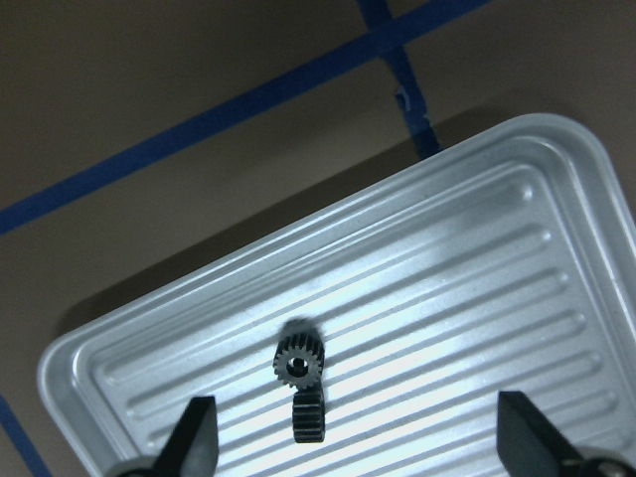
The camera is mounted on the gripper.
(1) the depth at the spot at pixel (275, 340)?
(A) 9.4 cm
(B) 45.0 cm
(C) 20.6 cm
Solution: (C)
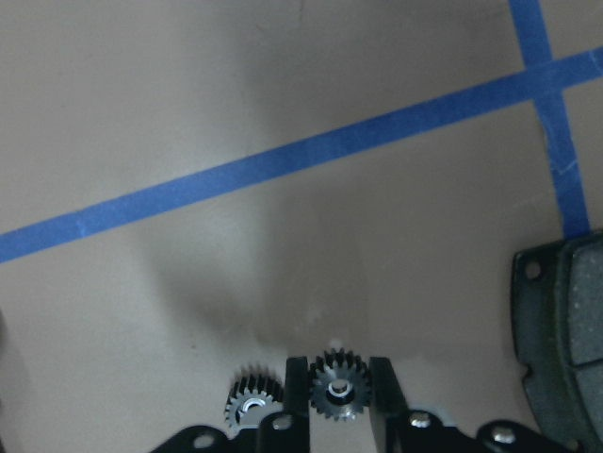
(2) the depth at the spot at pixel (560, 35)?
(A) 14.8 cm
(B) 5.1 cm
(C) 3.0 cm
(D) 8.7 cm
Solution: (A)
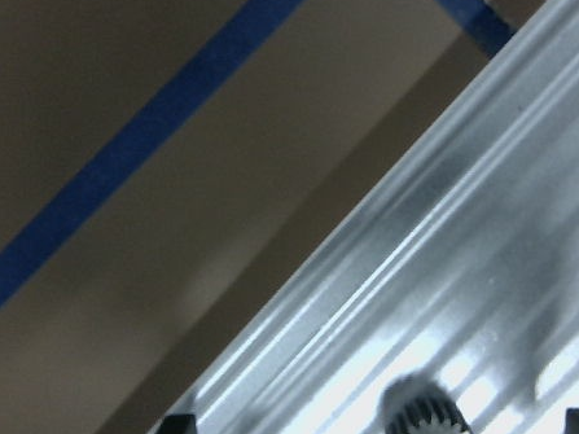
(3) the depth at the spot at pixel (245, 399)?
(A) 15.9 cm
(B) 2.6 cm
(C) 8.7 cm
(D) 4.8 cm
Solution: (A)
